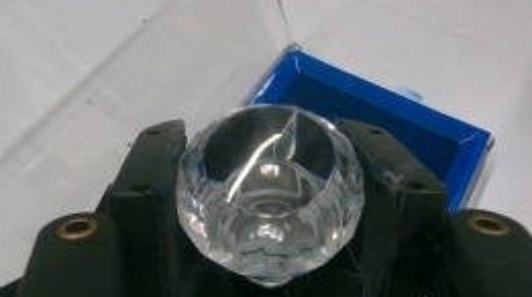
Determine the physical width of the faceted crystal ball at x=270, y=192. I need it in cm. 3.6 cm
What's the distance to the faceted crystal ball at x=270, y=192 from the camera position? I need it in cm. 8.7 cm
